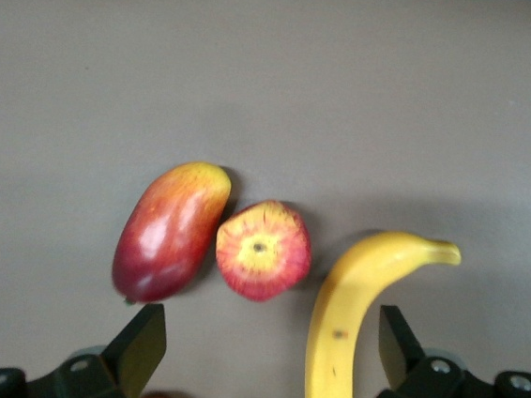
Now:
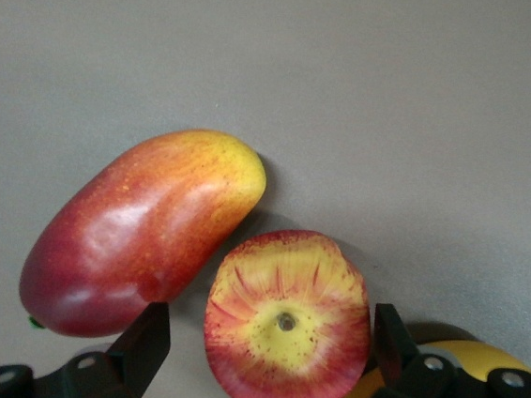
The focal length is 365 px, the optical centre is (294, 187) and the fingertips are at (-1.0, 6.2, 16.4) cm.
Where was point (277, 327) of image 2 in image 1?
[254, 251]
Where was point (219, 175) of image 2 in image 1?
[200, 185]
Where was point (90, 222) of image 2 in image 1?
[140, 234]
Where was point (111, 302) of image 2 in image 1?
[165, 274]
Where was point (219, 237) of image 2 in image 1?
[213, 220]
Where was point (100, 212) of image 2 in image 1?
[144, 226]
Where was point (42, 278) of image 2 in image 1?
[125, 272]
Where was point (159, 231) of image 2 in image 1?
[178, 226]
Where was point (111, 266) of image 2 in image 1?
[159, 253]
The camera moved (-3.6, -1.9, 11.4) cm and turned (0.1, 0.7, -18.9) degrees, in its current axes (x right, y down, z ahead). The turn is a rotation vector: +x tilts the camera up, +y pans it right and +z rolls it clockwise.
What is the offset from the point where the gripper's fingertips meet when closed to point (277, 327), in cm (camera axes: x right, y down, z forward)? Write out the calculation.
Same point in image 1: (254, 251)
Lens distortion: small
Without the rotation = (254, 251) rotated by (-0.1, -0.7, 18.9) degrees = (231, 235)
Shift in y = 235 - 327 = -92 px
Pixels from centre = 235 - 187 = 48 px
Depth = (focal length * move down - pixels from centre * move ahead) / shift = (365 * (-1.9) - 48 * 11.4) / (-92) = (-693.5 - 547.2) / (-92) = -1240.7 / (-92) = 13.5 cm
Right of the camera = (x - centre x) * depth / focal length = (277 - 294) * 13.5 / 365 = -0.6 cm
Down from the camera = (y - centre y) * depth / focal length = (327 - 187) * 13.5 / 365 = 5.2 cm
Offset = (right, down, depth) - fingertips = (-0.6, 5.2, 13.5) - (-1.0, 6.2, 16.4) = (0.4, -1.0, -2.9) cm
Between the fingers? maybe
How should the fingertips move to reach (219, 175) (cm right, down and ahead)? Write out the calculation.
Same point in image 1: (200, 185)
Lens distortion: small
Without the rotation = (200, 185) rotated by (-0.1, -0.7, 18.9) degrees = (201, 154)
Shift in y = 154 - 175 = -21 px
Pixels from centre = 154 - 187 = -33 px
Depth = (focal length * move down - pixels from centre * move ahead) / shift = (365 * (-1.9) - (-33) * 11.4) / (-21) = (-693.5 - (-376.2)) / (-21) = -317.3 / (-21) = 15.1 cm
Right of the camera = (x - centre x) * depth / focal length = (219 - 294) * 15.1 / 365 = -3.1 cm
Down from the camera = (y - centre y) * depth / focal length = (175 - 187) * 15.1 / 365 = -0.5 cm
Offset = (right, down, depth) - fingertips = (-3.1, -0.5, 15.1) - (-1.0, 6.2, 16.4) = (-2.1, -6.7, -1.3) cm
Between the fingers? no
